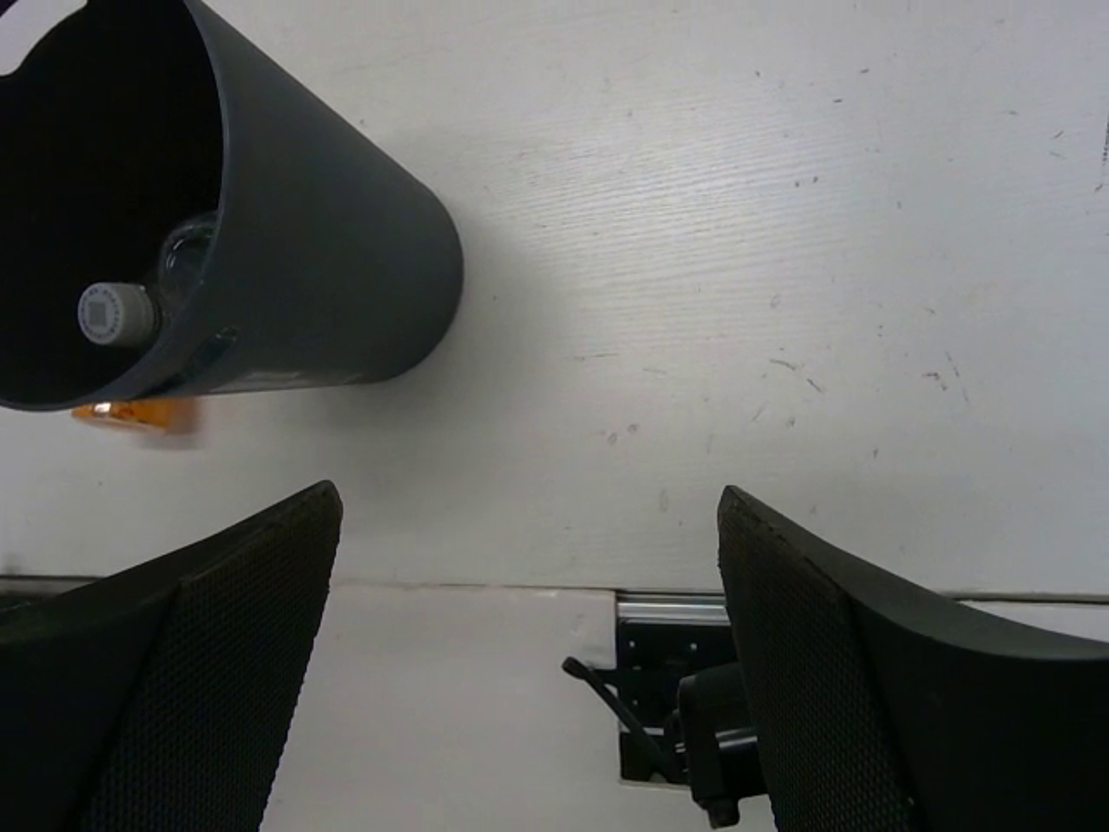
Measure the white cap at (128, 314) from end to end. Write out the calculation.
True size ≈ 3.5 cm
Opposite edges: (78, 314), (156, 314)
Apparent size = 156 − 78 = 78 px
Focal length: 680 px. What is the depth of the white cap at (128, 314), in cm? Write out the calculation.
Distance = focal length × true size ÷ apparent size = 680 × 3.5 ÷ 78 = 30.5 cm
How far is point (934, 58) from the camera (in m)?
0.392
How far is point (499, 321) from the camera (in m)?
0.472
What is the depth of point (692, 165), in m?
0.432
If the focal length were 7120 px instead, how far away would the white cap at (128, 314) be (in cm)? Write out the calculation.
Distance = focal length × true size ÷ apparent size = 7120 × 3.5 ÷ 78 = 319.5 cm
